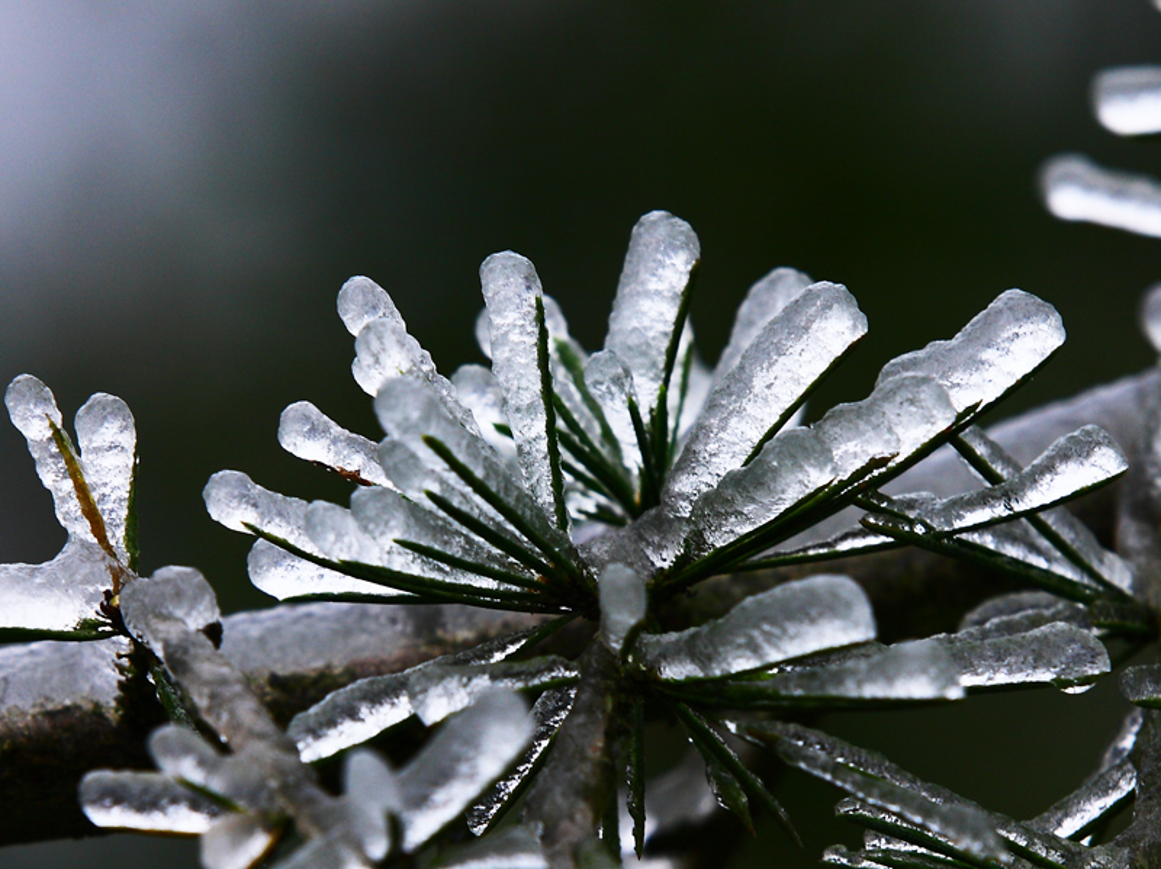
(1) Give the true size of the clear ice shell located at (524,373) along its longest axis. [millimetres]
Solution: Approximately 24 millimetres.
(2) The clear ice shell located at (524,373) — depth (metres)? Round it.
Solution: Approximately 0.12 metres.
